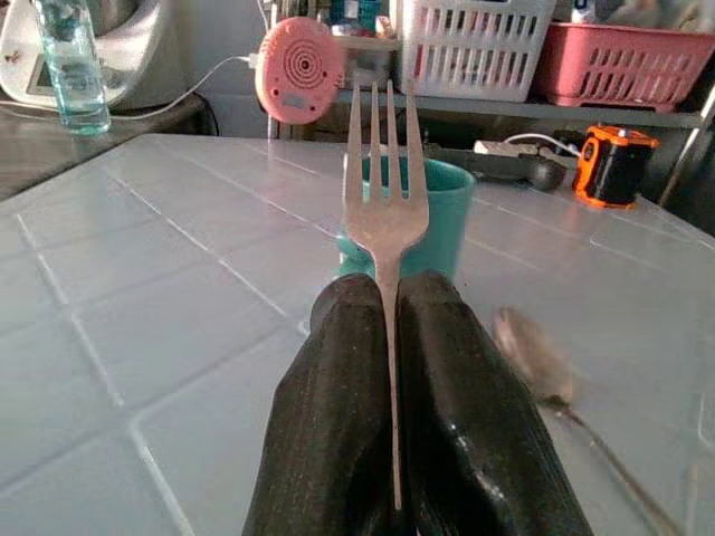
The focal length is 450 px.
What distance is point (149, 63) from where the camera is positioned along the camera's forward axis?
0.81 m

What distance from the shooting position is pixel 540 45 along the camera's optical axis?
0.70 metres

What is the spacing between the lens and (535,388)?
0.771 feet

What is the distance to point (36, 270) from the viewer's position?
12.82 inches

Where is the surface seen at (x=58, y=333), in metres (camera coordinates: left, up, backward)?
(0.176, -0.043, -0.262)

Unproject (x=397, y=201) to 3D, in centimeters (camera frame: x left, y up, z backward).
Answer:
(-1.0, 1.6, -12.5)

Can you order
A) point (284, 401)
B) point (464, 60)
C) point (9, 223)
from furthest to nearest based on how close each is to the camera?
1. point (464, 60)
2. point (9, 223)
3. point (284, 401)

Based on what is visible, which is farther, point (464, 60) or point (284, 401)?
point (464, 60)

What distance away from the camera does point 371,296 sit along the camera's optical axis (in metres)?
0.08

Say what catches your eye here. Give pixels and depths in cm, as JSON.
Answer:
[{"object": "spoon", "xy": [536, 357], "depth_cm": 25.1}, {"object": "silver fork", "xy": [385, 225], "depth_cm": 11.9}]

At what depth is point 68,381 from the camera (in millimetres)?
229

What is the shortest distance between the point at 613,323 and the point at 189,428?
0.29m

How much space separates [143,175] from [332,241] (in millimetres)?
288

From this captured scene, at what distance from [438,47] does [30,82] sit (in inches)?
28.18

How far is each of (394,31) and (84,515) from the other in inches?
30.99

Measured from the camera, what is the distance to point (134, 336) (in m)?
0.26

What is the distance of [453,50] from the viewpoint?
2.298 ft

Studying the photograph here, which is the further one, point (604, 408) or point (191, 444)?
point (604, 408)
